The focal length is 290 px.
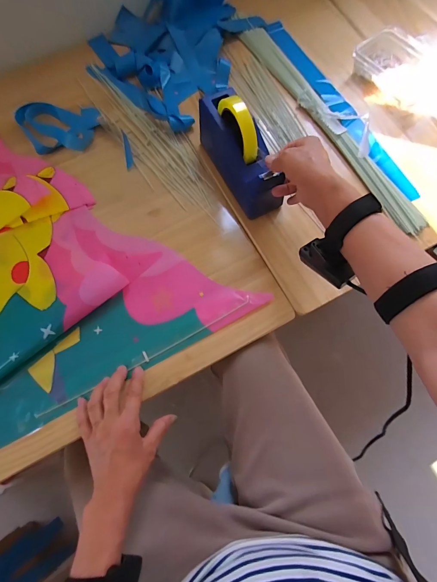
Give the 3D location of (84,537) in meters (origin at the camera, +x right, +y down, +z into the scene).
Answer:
(-0.150, 0.275, 0.327)

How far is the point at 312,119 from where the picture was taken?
1.956 ft

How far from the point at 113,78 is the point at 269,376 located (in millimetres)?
679

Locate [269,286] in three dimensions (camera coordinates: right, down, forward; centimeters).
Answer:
(8.5, -0.7, 49.6)

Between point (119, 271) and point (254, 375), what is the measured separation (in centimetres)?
27.9

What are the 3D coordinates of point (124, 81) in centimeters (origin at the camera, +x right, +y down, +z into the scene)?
(-19.9, -44.3, 62.2)

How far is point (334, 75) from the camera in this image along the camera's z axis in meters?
0.657

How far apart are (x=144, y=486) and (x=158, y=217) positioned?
1.437 ft

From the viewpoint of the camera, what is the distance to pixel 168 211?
542mm

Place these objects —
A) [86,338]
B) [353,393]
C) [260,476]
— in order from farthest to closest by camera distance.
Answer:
[353,393]
[86,338]
[260,476]

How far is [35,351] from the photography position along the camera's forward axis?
450mm

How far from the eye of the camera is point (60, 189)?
1.779 feet

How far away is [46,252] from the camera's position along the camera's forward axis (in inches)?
20.37

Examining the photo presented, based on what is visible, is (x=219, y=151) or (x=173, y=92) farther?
(x=173, y=92)

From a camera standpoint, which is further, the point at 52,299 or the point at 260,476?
the point at 52,299

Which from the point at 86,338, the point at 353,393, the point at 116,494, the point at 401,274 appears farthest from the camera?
the point at 353,393

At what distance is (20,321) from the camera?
18.49 inches

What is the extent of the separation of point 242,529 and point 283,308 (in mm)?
306

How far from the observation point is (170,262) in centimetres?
51.2

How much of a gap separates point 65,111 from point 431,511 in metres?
0.928

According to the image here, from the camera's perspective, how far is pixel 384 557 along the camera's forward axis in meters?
0.348

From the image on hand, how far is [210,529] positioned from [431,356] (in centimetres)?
34.9

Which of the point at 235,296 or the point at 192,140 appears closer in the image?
the point at 235,296
